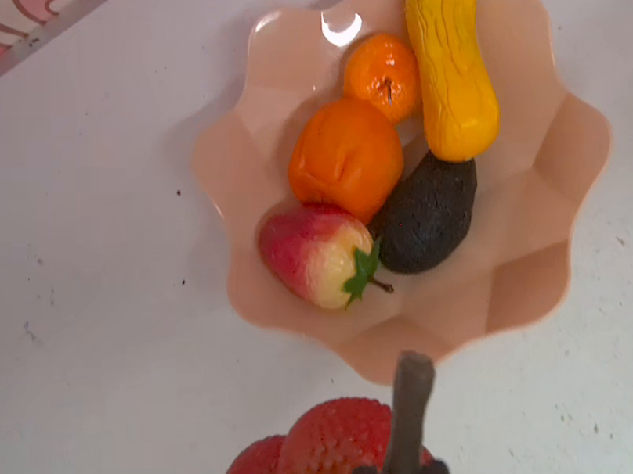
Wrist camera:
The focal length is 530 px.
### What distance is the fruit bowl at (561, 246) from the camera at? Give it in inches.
11.5 inches.

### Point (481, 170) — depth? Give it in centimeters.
35.1 centimeters.

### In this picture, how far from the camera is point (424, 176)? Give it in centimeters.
32.3 centimeters.

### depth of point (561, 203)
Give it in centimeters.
30.3 centimeters.

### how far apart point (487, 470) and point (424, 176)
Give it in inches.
7.0 inches.

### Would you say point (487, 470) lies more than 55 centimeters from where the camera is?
Nope.

